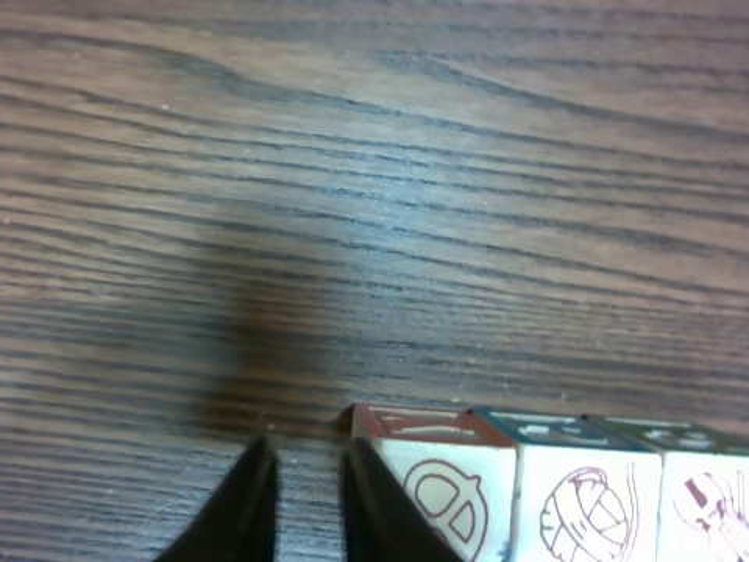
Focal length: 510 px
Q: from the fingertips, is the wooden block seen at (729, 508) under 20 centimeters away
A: Yes
